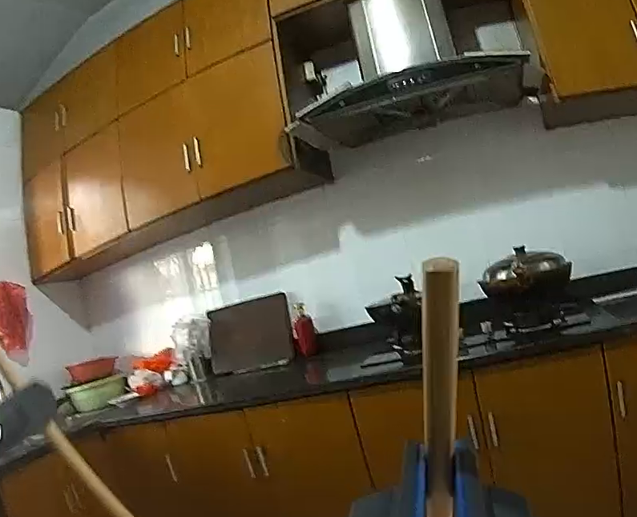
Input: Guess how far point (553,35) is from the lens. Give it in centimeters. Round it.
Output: 140 cm.
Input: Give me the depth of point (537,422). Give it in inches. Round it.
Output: 48 in.
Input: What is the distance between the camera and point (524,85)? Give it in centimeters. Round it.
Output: 158 cm.
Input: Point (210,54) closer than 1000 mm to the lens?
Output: No.
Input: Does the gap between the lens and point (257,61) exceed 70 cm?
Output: Yes.
